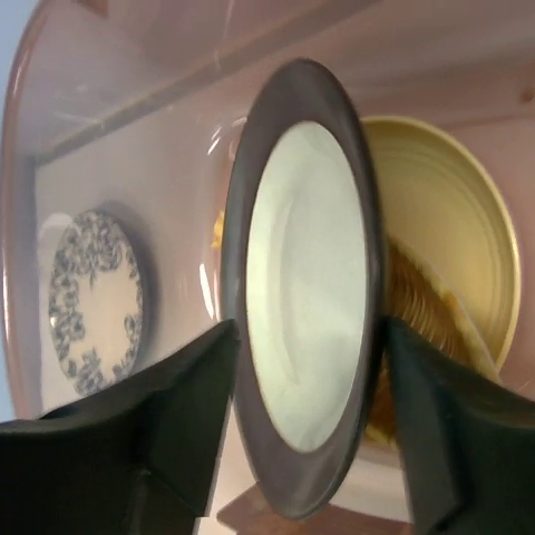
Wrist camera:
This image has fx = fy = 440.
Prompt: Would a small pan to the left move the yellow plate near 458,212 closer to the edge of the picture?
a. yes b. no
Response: a

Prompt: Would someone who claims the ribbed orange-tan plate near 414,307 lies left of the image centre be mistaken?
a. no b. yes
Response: b

